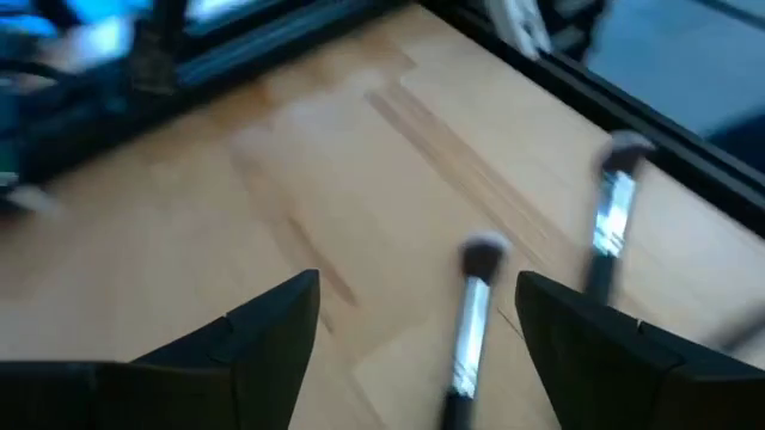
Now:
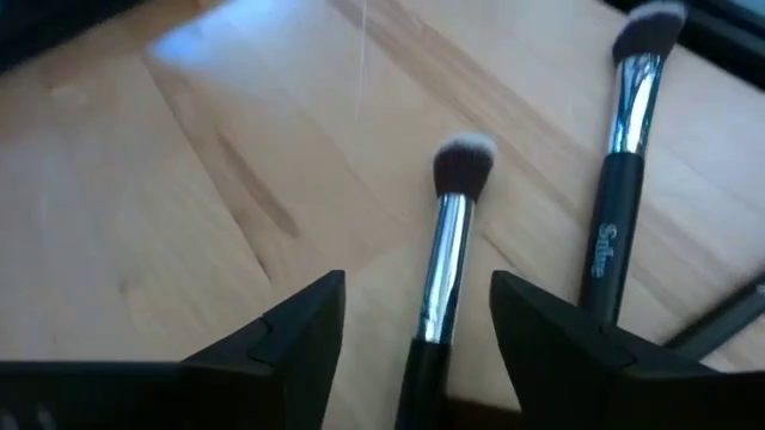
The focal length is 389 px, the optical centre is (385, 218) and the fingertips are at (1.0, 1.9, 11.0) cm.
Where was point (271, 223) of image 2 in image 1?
[335, 293]
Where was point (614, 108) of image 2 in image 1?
[598, 212]
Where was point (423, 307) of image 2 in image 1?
[452, 363]
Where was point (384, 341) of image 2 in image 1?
[419, 391]
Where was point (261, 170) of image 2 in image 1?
[325, 248]
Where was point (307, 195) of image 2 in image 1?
[362, 271]
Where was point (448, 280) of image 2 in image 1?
[474, 343]
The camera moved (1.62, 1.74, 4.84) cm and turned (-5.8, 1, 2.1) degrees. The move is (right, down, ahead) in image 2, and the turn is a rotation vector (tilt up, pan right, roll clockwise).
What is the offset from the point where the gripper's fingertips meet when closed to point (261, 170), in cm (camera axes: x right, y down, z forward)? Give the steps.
Match in image 1: (325, 248)
Lens distortion: small
Without the rotation = (325, 248) rotated by (5.8, -1, -2.1) degrees = (319, 211)
Parallax in x = 319 - 261 = 58 px
Pixels from centre = 319 - 385 = -66 px
Depth = (focal length * move right - pixels from centre * move ahead) / parallax = (389 * 1.62 - (-66) * 4.84) / 58 = (630.18 - (-319.44)) / 58 = 949.62 / 58 = 16.4 cm
Right of the camera = (x - centre x) * depth / focal length = (261 - 385) * 16.4 / 389 = -5.2 cm
Down from the camera = (y - centre y) * depth / focal length = (170 - 218) * 16.4 / 389 = -2.0 cm
Offset = (right, down, depth) - fingertips = (-5.2, -2.0, 16.4) - (1.0, 1.9, 11.0) = (-6.2, -3.9, 5.4) cm
Is that point where the fingertips would close? no
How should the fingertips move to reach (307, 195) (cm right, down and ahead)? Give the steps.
Match in image 1: (362, 271)
Lens distortion: small
Without the rotation = (362, 271) rotated by (5.8, -1, -2.1) degrees = (357, 232)
Parallax in x = 357 - 307 = 50 px
Pixels from centre = 357 - 385 = -28 px
Depth = (focal length * move right - pixels from centre * move ahead) / parallax = (389 * 1.62 - (-28) * 4.84) / 50 = (630.18 - (-135.52)) / 50 = 765.7 / 50 = 15.3 cm
Right of the camera = (x - centre x) * depth / focal length = (307 - 385) * 15.3 / 389 = -3.1 cm
Down from the camera = (y - centre y) * depth / focal length = (195 - 218) * 15.3 / 389 = -0.9 cm
Offset = (right, down, depth) - fingertips = (-3.1, -0.9, 15.3) - (1.0, 1.9, 11.0) = (-4.1, -2.8, 4.3) cm
Is that point where the fingertips would close? no
